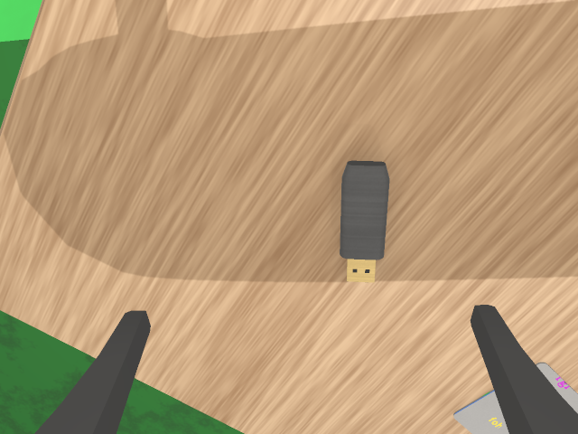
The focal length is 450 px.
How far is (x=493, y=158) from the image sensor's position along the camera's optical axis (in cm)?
16.7

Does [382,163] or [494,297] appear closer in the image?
[382,163]

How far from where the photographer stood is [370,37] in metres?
0.155

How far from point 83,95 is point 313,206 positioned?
9.9 centimetres

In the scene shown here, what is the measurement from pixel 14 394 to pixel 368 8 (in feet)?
4.626

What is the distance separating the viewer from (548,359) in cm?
20.2

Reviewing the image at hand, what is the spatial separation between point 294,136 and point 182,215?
61mm

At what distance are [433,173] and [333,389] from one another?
12.2 centimetres

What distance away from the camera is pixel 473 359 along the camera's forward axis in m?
0.208

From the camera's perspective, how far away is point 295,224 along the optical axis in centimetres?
19.0

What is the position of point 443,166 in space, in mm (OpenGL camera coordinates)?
(60, 20, -171)

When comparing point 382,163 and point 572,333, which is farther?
point 572,333

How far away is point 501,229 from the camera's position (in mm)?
178

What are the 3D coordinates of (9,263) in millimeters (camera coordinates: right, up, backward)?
(-130, -22, -219)

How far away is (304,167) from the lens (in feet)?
0.587

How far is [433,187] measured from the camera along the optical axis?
17.5 cm

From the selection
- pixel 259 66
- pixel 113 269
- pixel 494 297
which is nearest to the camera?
pixel 259 66
